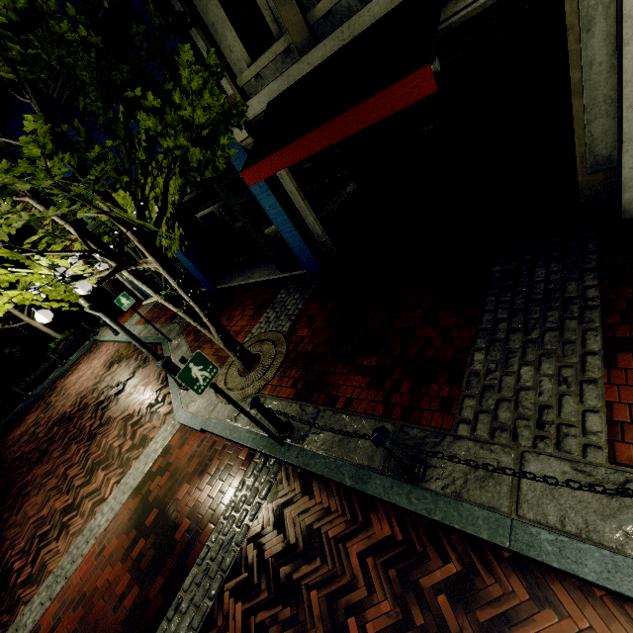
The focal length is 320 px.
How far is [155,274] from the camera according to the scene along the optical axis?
1295cm

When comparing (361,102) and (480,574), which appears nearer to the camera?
(480,574)

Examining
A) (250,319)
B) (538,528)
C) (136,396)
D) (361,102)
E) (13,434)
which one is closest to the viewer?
(538,528)

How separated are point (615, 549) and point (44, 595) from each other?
306 inches

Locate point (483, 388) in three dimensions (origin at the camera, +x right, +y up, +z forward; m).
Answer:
(1.93, -0.83, 3.66)

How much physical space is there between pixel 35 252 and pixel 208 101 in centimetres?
318

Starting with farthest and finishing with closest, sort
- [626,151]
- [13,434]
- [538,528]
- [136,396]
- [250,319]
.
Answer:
[13,434]
[136,396]
[250,319]
[626,151]
[538,528]

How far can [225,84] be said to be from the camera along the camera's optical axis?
575 centimetres

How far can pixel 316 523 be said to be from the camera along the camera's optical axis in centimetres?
371

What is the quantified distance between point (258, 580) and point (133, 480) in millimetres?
3835

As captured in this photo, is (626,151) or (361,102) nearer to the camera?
(361,102)

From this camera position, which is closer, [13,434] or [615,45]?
[615,45]

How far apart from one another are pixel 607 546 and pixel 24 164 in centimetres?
518

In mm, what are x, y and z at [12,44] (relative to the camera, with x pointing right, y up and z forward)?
(-2507, 2247, 2609)

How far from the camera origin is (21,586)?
5648 millimetres

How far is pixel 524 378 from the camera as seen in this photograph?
11.5ft

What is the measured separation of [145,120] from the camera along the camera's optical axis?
353cm

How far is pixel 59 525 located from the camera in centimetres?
633

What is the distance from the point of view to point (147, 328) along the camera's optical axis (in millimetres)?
12133

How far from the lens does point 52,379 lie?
14477mm

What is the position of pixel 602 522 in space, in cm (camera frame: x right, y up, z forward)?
(220, -158, 243)

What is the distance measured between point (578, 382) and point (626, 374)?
39cm

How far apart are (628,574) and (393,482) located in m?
1.82
